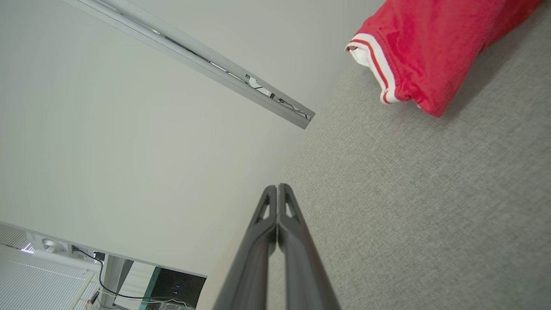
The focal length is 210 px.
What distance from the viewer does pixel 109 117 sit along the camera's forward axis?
2.257 ft

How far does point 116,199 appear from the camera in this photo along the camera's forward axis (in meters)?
0.850

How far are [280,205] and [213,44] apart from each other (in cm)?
66.8

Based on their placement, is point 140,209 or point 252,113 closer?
point 252,113

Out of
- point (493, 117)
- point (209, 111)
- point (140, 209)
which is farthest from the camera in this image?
point (140, 209)

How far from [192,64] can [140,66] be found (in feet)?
0.506

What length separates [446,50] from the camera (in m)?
0.143

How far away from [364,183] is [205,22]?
632 millimetres

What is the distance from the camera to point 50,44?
1.862 feet

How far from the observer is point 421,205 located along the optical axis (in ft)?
0.493

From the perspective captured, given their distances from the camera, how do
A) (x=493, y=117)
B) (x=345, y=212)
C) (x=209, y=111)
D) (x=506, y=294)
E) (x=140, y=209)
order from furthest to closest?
1. (x=140, y=209)
2. (x=209, y=111)
3. (x=345, y=212)
4. (x=493, y=117)
5. (x=506, y=294)

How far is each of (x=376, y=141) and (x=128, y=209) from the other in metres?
0.993

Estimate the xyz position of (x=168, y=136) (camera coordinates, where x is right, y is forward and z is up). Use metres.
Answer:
(-0.370, 0.736, 0.121)

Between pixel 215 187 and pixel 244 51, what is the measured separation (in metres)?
0.497

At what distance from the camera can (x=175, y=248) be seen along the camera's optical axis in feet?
3.310

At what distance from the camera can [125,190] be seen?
0.830 meters

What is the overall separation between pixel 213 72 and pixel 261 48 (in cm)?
16.2

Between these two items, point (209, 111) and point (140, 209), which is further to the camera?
point (140, 209)

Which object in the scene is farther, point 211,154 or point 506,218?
point 211,154

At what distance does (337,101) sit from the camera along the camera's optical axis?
1.111 ft

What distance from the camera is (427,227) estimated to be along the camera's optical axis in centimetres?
14.1

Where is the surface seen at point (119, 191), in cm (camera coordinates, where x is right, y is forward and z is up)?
(-61.7, 83.2, -8.0)

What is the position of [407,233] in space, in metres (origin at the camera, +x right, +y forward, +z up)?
(0.095, 0.150, -0.044)
